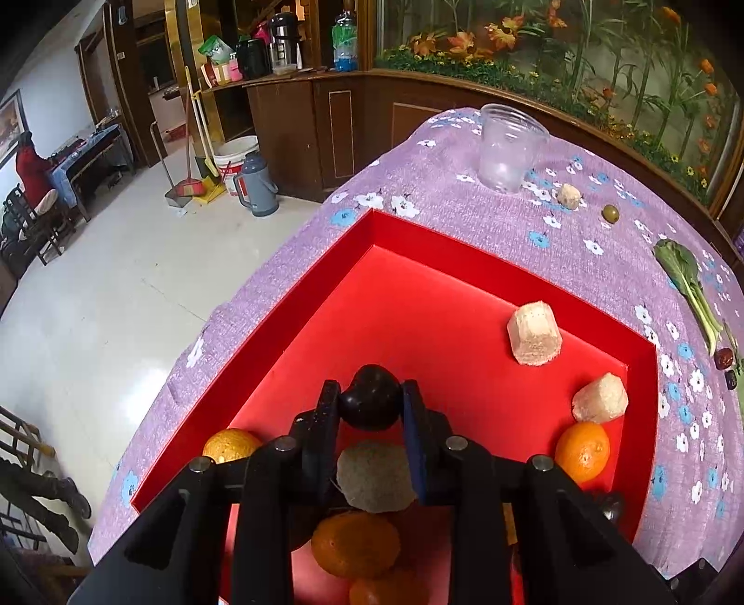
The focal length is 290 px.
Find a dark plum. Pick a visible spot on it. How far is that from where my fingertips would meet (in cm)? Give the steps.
Where the fingertips would meet: pixel (370, 388), depth ≈ 13.1 cm
Dark plum: pixel (370, 403), depth ≈ 10.6 cm
Ahead = object depth - fingertip depth = 10.6 - 13.1 = -2.5 cm
Right of the fingertips ≈ 0.0 cm
Down from the fingertips ≈ 0.0 cm
Total distance = sqrt(ahead^2 + right^2 + down^2) = sqrt((-2.5)^2 + 0.0^2 + 0.0^2) = 2.5 cm
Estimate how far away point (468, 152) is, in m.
0.321
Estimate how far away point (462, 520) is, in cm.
5.0
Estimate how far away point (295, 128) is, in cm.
115.7
